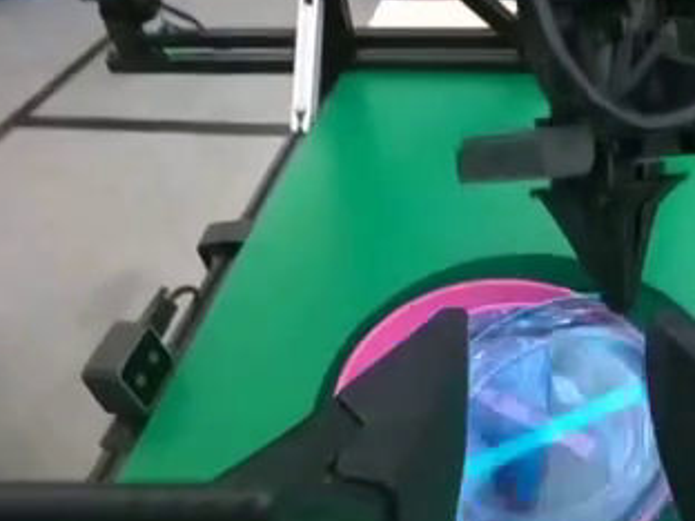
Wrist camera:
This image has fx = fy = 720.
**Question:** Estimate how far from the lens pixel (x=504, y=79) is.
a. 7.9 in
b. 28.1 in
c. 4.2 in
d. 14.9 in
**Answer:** b

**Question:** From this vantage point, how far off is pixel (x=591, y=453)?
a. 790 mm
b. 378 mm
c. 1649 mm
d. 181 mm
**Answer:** b

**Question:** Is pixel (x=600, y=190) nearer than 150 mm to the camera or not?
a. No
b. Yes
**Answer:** a

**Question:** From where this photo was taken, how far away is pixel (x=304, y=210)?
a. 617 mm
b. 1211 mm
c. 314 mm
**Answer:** a

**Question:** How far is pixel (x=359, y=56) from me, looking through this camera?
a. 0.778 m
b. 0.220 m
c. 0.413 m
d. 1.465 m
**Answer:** a

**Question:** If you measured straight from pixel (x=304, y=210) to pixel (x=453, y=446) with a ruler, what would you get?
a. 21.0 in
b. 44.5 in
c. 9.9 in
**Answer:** a

